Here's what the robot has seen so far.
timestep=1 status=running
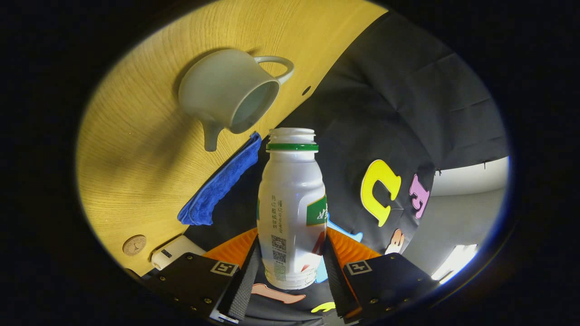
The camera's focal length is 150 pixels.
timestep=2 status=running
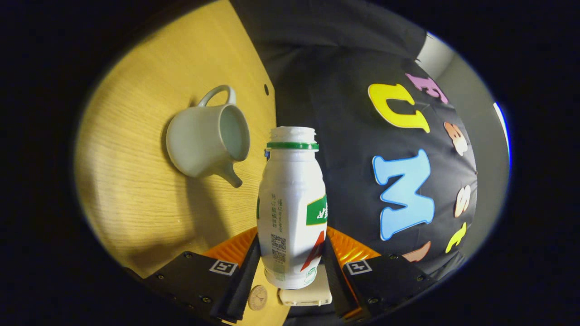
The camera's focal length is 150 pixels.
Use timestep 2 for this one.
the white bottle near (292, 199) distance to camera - 83 millimetres
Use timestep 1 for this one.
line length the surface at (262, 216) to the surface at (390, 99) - 903 millimetres
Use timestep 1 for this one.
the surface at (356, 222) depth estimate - 540 millimetres
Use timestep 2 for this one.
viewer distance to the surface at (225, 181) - 245 millimetres
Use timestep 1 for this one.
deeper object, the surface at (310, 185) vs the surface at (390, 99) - The surface at (390, 99)
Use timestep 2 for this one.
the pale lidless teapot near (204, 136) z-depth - 117 millimetres
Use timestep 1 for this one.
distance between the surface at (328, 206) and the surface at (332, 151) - 268 millimetres
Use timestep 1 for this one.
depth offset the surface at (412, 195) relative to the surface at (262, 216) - 610 millimetres
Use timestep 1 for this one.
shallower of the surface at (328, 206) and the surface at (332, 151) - The surface at (328, 206)
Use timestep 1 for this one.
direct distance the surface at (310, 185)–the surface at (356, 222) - 589 millimetres
